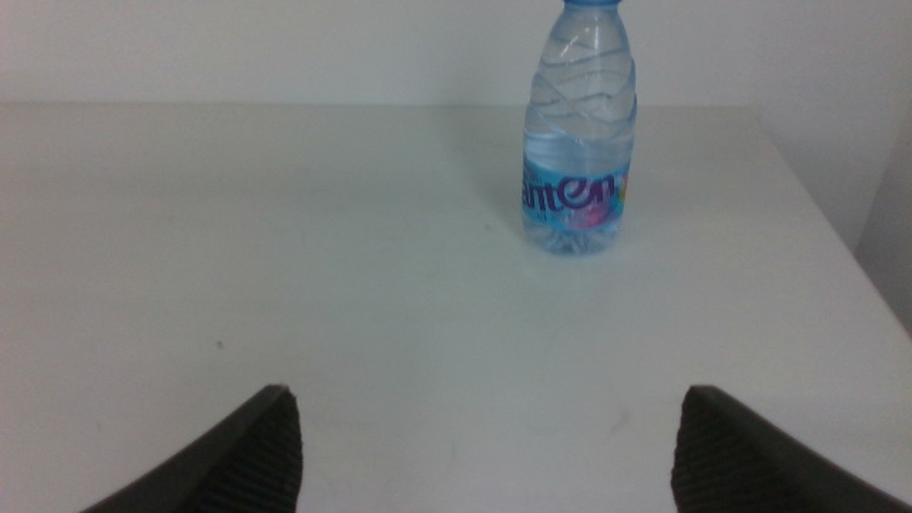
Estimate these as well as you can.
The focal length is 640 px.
**Question:** Where does the bottle located at (580,111) sit relative to the end effector, in its frame, along all three axes? Tell me briefly.
**Answer:** 61mm right, 22mm up and 260mm forward from the fingertips.

